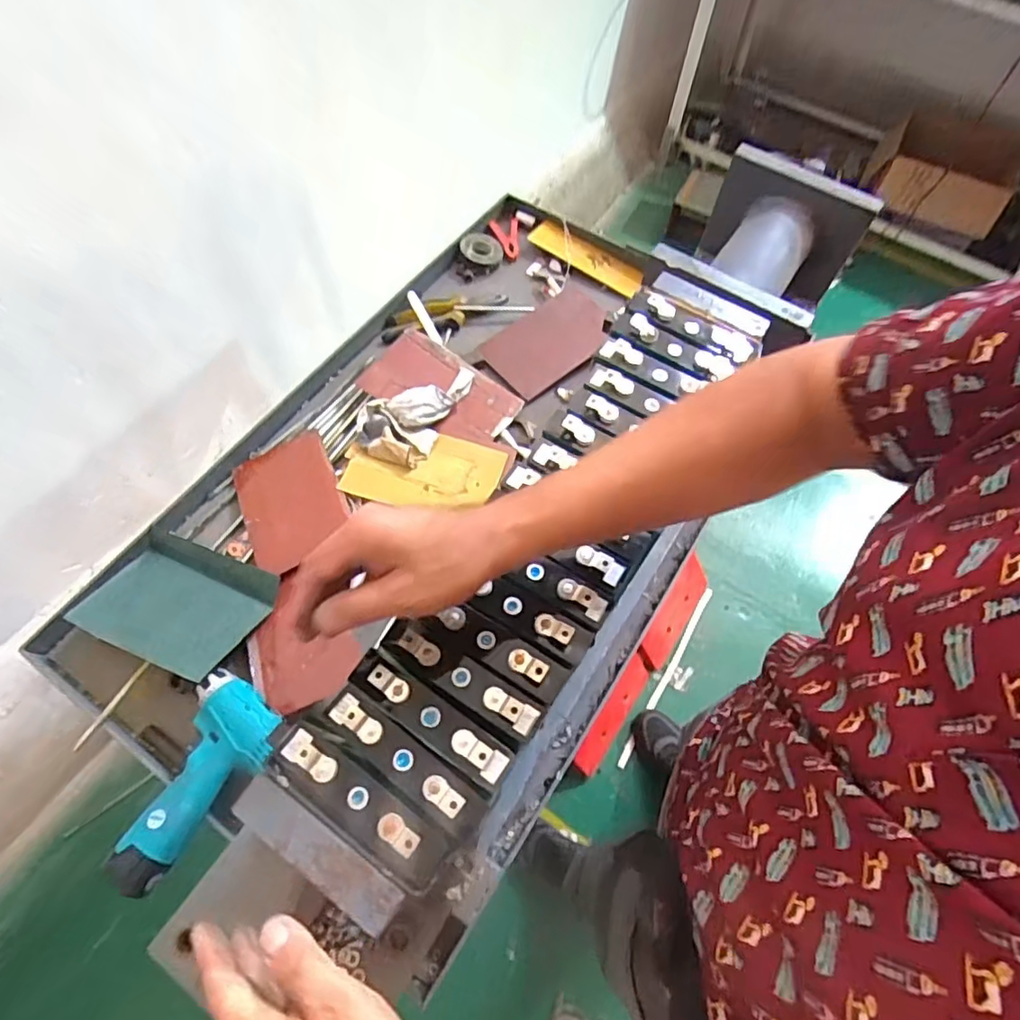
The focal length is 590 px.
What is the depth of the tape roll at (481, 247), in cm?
104.6
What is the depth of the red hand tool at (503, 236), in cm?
107.2
